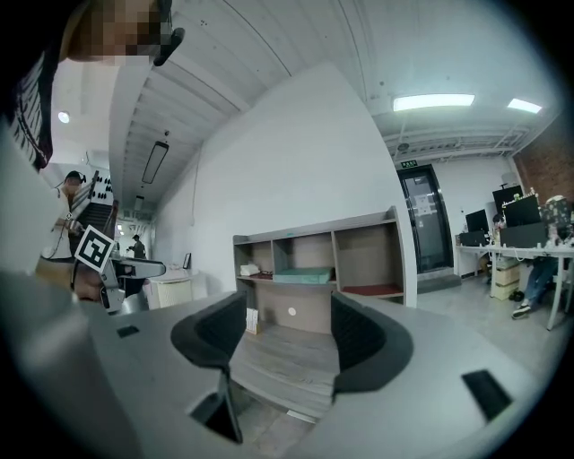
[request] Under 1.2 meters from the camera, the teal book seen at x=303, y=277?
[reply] Yes
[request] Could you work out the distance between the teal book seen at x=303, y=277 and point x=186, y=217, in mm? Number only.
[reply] 1847
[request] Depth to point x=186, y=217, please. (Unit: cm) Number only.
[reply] 161.0
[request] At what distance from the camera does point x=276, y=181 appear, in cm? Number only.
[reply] 85.6
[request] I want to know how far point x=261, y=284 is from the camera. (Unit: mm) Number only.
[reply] 849
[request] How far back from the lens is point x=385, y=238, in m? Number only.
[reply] 0.528
